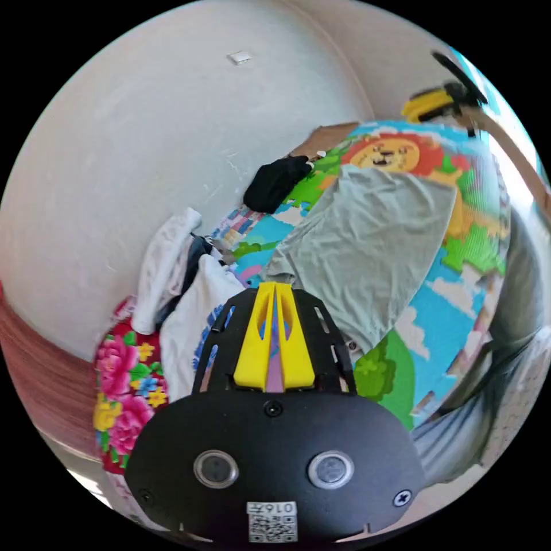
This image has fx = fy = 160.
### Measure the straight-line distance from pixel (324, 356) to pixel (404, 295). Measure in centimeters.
Close to 26.7 centimeters.

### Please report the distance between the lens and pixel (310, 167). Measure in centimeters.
It's roughly 59.6 centimeters from the lens.

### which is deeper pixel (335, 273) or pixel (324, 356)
Pixel (335, 273) is more distant.

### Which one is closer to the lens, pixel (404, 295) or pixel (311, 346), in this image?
Pixel (311, 346) is nearer the lens.

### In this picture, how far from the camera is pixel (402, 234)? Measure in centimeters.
The camera is 27.3 centimeters from pixel (402, 234).

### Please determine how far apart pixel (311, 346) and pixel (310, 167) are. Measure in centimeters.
Around 75.0 centimeters.

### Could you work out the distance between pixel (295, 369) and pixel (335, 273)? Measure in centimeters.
That's roughly 29.9 centimeters.

